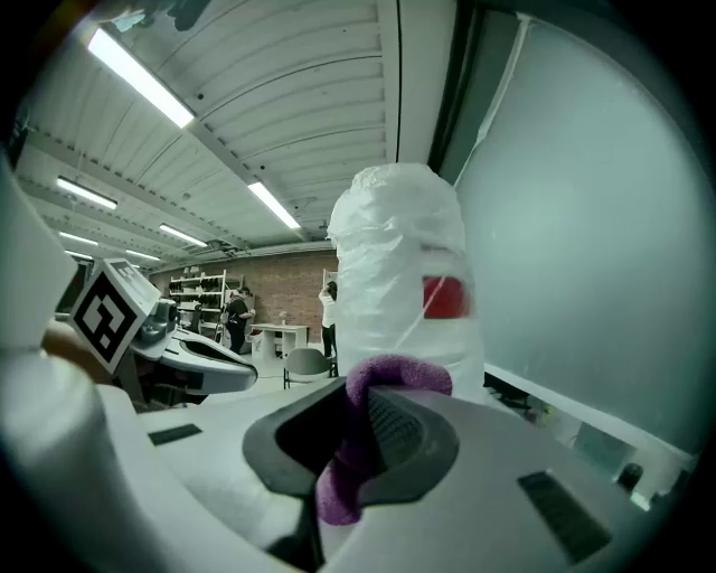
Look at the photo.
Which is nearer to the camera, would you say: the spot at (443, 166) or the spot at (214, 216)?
The spot at (443, 166) is closer.
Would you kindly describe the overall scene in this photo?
This is a wide, fisheye view of an indoor workspace with a ribbed ceiling, long strip lights and a brick wall at the back. A gripper in the foreground holds something soft and fuzzy, with a tall wrapped object behind it. Two people are standing farther back in the room.
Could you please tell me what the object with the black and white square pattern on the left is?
It is a white, box-shaped marker with a black and white square code printed on its face.
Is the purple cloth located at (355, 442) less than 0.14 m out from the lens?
Yes.
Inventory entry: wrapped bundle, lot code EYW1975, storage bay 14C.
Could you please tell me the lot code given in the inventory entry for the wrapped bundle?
The lot code for the wrapped bundle is EYW1975.
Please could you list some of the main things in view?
Gripper, fuzzy purple item, white wrapped object, chair, table, shelves, people, ceiling lights
